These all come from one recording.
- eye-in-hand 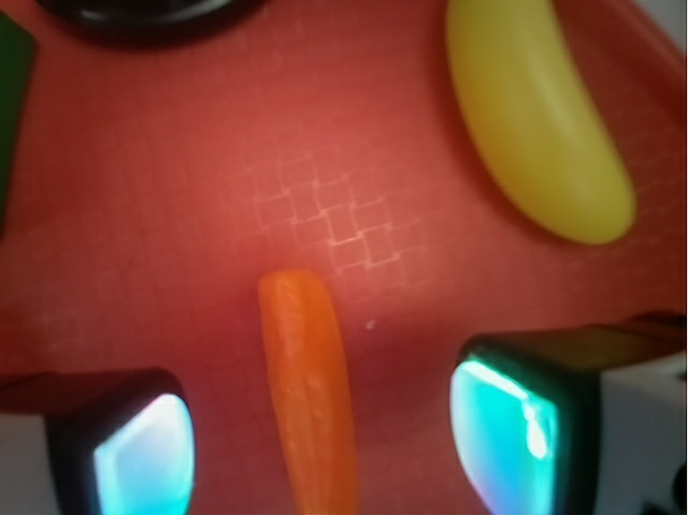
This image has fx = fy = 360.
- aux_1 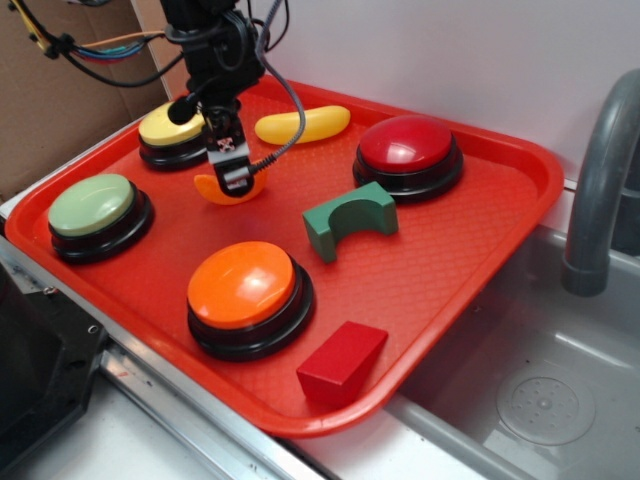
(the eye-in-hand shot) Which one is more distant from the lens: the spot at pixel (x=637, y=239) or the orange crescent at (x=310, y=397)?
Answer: the spot at pixel (x=637, y=239)
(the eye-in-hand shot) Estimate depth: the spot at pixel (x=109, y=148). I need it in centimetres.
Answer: 10.0cm
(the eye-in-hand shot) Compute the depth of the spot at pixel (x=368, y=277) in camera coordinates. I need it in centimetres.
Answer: 10.6cm
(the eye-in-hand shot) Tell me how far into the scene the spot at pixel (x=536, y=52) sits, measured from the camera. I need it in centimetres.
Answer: 8.5cm
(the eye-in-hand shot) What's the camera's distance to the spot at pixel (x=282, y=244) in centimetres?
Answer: 10.4cm
